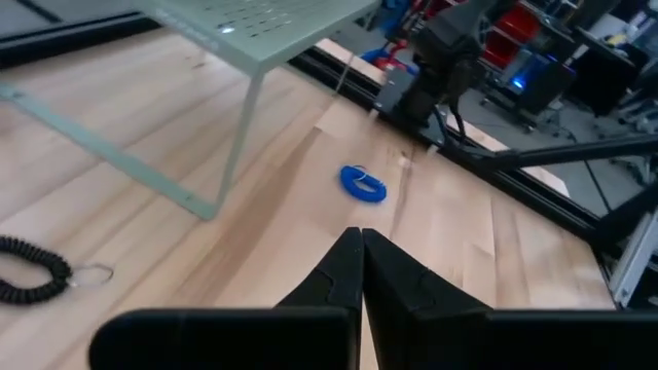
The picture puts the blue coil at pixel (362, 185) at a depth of 0.39 m.
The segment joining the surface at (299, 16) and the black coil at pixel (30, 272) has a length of 0.25 m.
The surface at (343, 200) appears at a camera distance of 0.36 m.
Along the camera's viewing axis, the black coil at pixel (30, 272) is 0.20 m out.
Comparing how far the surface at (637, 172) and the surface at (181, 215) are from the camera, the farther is the surface at (637, 172).
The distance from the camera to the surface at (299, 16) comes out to 0.25 m.
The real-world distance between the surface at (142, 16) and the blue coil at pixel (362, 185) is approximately 0.35 m.
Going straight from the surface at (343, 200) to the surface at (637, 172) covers 4.37 m.
